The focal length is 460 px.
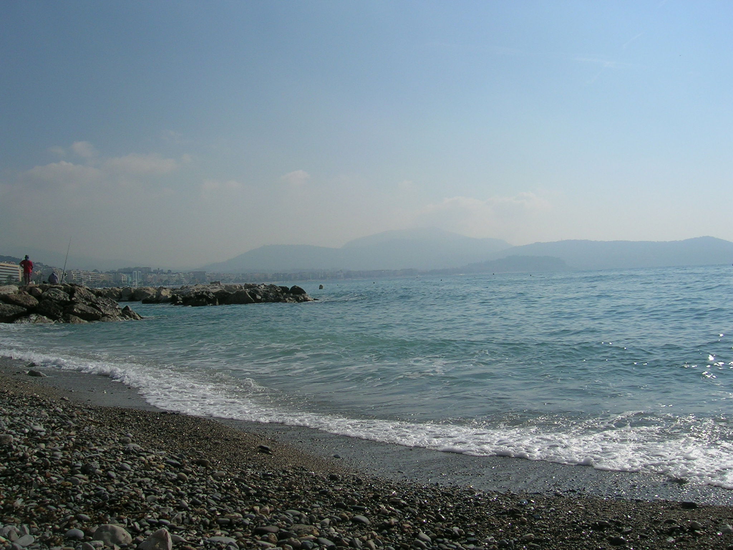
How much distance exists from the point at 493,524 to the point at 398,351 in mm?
9820

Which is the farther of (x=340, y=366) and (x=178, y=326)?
(x=178, y=326)

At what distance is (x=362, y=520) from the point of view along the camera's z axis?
11.6 ft

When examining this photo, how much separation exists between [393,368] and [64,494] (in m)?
8.25

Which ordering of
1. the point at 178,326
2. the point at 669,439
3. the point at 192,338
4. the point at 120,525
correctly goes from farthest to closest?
the point at 178,326
the point at 192,338
the point at 669,439
the point at 120,525

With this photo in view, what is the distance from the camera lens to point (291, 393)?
9.14 metres

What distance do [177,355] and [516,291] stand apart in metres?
34.3

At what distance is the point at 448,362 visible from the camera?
11.6 m

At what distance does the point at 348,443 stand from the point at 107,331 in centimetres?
1980

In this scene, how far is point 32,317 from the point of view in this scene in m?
25.9

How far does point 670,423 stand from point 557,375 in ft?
11.0

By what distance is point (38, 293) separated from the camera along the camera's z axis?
27312mm

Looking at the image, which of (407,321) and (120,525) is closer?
(120,525)

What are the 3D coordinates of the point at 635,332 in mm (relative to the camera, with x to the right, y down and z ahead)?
(8632, 1841, 14820)

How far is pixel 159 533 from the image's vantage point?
9.49ft

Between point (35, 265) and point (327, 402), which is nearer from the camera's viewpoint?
point (327, 402)

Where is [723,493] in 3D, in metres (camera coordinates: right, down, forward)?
(3.43, 2.10, 4.45)

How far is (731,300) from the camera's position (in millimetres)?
22156

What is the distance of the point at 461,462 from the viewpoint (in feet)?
17.7

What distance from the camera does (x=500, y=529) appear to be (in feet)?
11.9

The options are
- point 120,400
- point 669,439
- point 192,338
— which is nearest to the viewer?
point 669,439

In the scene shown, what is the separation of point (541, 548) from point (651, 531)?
1.03 meters

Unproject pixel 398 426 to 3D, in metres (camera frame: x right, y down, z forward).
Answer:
(0.47, 2.24, 6.84)
